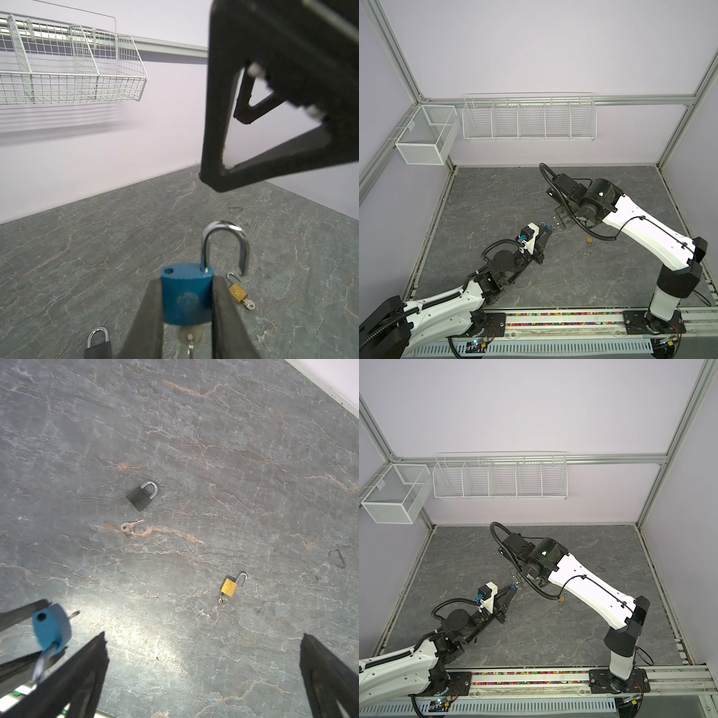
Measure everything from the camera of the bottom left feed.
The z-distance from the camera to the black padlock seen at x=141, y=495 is 0.345 metres.
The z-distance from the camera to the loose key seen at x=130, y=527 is 0.352 metres.
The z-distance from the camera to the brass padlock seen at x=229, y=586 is 0.357 metres.
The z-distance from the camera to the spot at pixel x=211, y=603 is 0.364 metres.
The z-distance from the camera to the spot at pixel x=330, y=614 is 0.384 metres.
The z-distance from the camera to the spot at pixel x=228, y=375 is 0.379 metres.
